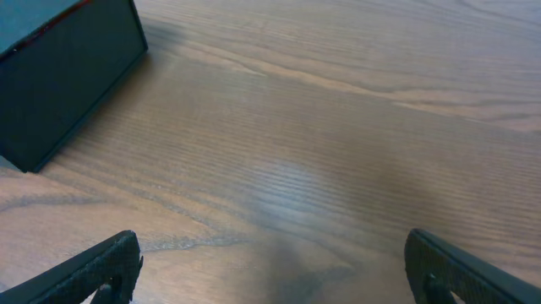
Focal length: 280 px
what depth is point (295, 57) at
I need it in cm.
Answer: Somewhere near 32.6 centimeters.
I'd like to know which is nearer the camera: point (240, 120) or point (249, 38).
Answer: Point (240, 120), it seems.
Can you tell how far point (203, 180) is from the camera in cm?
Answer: I'd estimate 22.6 centimeters.
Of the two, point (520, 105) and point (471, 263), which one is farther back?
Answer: Point (520, 105), it's more distant.
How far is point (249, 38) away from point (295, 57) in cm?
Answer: Around 6.5 centimeters, point to point.
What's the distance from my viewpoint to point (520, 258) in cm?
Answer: Close to 20.3 centimeters.
